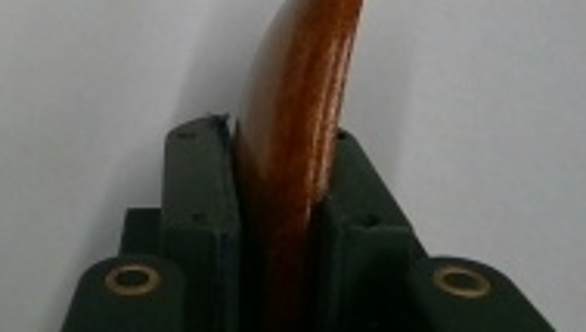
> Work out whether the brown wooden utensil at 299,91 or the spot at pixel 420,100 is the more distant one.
Seen from the camera, of the brown wooden utensil at 299,91 and the spot at pixel 420,100 the further one is the spot at pixel 420,100.
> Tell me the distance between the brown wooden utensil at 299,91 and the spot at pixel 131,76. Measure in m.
A string stretched from the brown wooden utensil at 299,91 to the spot at pixel 131,76 would measure 0.051 m.
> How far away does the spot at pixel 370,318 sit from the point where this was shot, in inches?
Looking through the camera, the spot at pixel 370,318 is about 3.0 in away.
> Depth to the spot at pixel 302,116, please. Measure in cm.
From the lens, the spot at pixel 302,116 is about 8.0 cm away.
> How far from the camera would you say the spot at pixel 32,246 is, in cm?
The spot at pixel 32,246 sits 10.8 cm from the camera.
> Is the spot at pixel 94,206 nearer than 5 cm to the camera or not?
no
